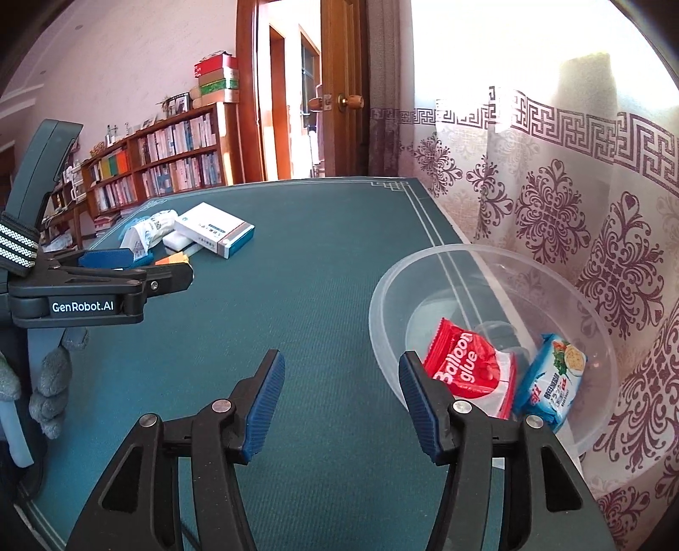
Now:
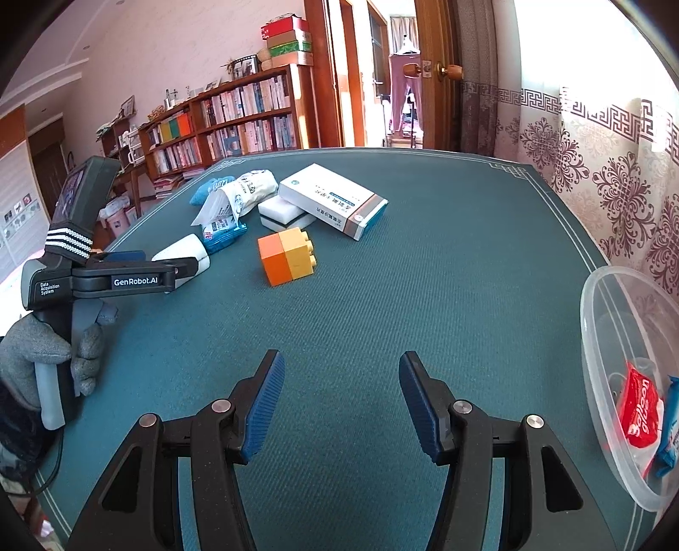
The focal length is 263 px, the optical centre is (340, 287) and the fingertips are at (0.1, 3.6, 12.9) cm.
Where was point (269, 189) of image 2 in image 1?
[173, 225]
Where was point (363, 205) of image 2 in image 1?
[232, 231]
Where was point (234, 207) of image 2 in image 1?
[144, 240]
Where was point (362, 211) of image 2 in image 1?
[229, 236]
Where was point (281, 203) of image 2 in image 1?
[177, 235]
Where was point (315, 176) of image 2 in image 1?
[201, 212]
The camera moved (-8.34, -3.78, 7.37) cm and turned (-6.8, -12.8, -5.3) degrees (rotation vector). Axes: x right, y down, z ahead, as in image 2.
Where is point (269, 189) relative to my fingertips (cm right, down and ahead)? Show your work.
In image 1: (173, 225)
Lens distortion: too large to triangulate
Depth: about 31.1 cm
Right of the camera: about -9.1 cm
Down from the camera: about -12.5 cm
From the fingertips = (right, down, depth) - fingertips = (-9.1, -12.5, 31.1) - (0.1, 3.6, 12.9) = (-9.2, -16.1, 18.2) cm
If I closed now, would that point be between the fingertips? no
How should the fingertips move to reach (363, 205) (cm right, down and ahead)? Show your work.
In image 1: (232, 231)
Lens distortion: too large to triangulate
Depth: about 25.5 cm
Right of the camera: about 2.2 cm
Down from the camera: about -8.3 cm
From the fingertips = (right, down, depth) - fingertips = (2.2, -8.3, 25.5) - (0.1, 3.6, 12.9) = (2.1, -11.9, 12.6) cm
If I closed now, would that point be between the fingertips? no
